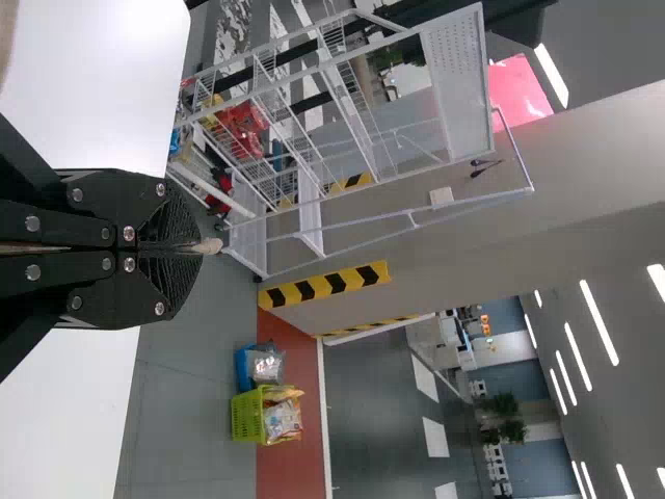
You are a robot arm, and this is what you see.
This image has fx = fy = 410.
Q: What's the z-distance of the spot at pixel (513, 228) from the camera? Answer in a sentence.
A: The camera is 2.01 metres from the spot at pixel (513, 228).
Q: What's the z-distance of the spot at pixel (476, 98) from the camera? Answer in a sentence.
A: The camera is 1.54 metres from the spot at pixel (476, 98).
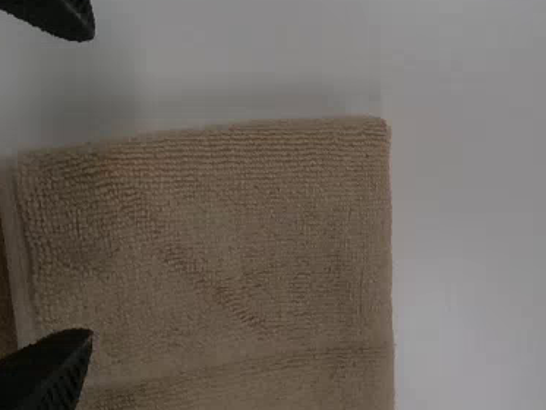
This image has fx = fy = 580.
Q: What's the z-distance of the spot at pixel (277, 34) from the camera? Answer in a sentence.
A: The camera is 0.27 metres from the spot at pixel (277, 34).
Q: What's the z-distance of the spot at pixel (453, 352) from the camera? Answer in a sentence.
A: The camera is 0.32 metres from the spot at pixel (453, 352).
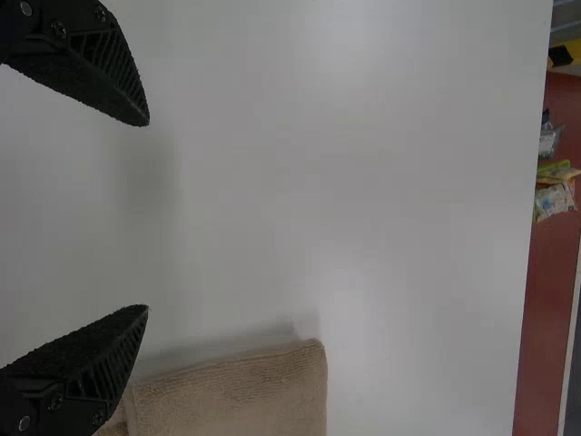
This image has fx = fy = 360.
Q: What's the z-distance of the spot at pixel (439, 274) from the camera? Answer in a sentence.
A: The camera is 0.41 metres from the spot at pixel (439, 274).
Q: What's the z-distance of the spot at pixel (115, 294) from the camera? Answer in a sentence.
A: The camera is 0.24 metres from the spot at pixel (115, 294).
